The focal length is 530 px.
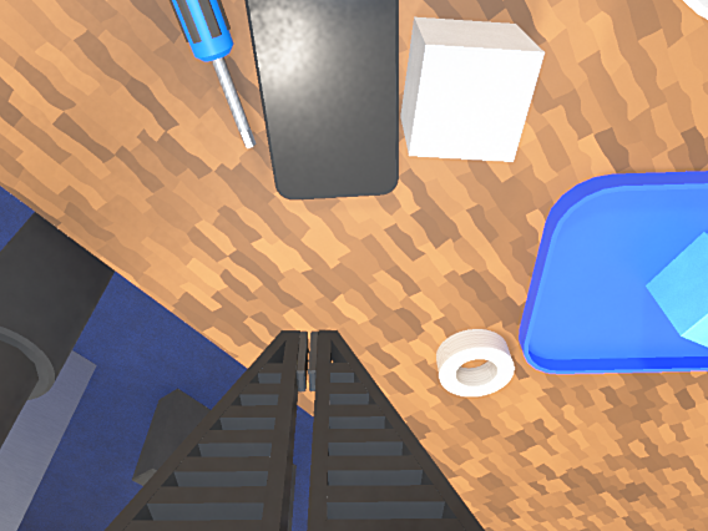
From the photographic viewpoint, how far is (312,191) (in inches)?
12.35

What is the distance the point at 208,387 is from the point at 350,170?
1.32 m

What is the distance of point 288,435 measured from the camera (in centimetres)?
11.2

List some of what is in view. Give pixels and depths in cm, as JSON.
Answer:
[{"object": "tray", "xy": [613, 271], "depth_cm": 36.1}, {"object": "phone", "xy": [328, 81], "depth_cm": 27.4}, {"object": "screwdriver", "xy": [207, 34], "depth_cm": 24.7}, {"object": "block", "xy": [468, 89], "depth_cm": 23.5}]

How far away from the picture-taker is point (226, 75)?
26.6 cm

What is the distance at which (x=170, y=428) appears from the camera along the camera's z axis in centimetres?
139.4

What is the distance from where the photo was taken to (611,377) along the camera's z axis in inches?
17.04

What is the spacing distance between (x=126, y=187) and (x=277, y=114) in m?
0.11

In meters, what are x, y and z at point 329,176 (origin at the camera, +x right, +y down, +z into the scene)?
(-0.014, -0.052, 0.308)

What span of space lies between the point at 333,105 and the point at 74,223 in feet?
0.61

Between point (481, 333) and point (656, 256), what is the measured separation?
126mm

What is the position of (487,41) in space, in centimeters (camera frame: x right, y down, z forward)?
(5.9, -9.9, 23.5)

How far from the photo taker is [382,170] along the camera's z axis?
0.31m

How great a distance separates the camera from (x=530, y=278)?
36.8 cm

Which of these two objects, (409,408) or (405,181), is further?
(409,408)

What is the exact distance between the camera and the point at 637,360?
1.352ft

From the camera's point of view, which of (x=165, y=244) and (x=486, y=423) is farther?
(x=486, y=423)
